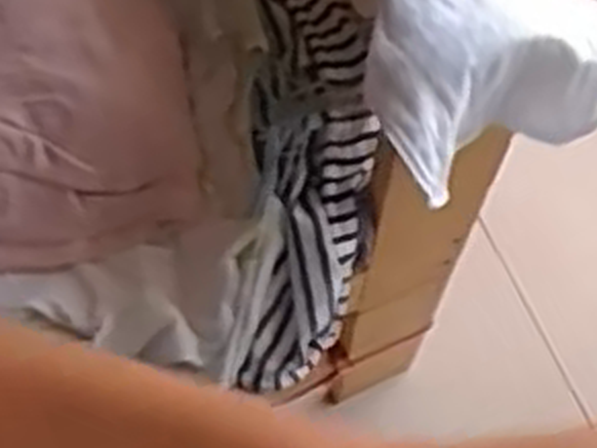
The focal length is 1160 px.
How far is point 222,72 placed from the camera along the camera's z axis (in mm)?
845

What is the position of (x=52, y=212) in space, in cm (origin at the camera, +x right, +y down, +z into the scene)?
(-18.3, -0.8, 85.2)

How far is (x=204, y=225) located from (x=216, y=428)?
1.797 ft

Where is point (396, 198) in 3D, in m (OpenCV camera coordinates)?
(0.074, -0.019, 0.882)

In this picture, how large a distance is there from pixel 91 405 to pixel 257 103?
0.57m

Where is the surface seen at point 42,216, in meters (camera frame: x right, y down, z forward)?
(-0.191, -0.005, 0.855)

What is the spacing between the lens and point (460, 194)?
884mm

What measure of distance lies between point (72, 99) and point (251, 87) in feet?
0.42

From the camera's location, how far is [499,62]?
2.153ft

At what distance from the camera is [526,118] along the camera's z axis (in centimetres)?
70.8

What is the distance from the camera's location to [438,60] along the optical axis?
642mm

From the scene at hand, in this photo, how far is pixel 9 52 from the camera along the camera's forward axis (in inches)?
33.18

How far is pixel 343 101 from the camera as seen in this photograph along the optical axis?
818mm

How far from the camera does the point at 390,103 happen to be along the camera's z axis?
2.105ft

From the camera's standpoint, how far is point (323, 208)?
2.650ft
